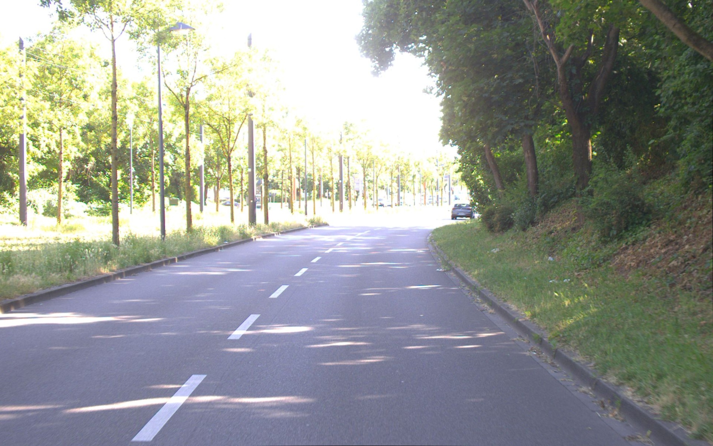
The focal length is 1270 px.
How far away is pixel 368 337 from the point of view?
14624 mm

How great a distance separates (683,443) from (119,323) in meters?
9.51

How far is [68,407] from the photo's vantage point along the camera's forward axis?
950cm

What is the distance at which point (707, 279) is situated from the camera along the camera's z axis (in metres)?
14.1

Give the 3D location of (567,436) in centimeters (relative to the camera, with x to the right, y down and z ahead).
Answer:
(142, 145, 851)

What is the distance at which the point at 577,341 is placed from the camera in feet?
40.2

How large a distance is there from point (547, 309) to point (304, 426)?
7360mm

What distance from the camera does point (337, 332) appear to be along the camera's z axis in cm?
1511

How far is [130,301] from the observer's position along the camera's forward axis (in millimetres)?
19272

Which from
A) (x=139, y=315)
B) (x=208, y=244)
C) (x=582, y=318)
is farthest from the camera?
(x=208, y=244)

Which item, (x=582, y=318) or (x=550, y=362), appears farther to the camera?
(x=582, y=318)

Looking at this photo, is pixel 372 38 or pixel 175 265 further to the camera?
pixel 372 38

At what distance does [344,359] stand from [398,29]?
23020 mm

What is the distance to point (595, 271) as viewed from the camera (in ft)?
62.8

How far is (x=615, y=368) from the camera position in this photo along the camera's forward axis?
10.3 m

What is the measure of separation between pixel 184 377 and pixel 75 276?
35.6 ft

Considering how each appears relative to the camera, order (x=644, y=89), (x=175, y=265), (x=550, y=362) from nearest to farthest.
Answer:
(x=550, y=362) < (x=644, y=89) < (x=175, y=265)

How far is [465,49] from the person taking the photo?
26001 mm

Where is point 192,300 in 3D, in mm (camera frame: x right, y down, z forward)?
(-2450, 1243, 19306)

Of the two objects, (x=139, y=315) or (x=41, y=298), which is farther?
(x=41, y=298)

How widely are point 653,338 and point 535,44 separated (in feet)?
48.0

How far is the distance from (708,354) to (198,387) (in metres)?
4.10

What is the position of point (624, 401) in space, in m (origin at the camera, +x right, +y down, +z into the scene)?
(1.95, 1.31, 9.15)
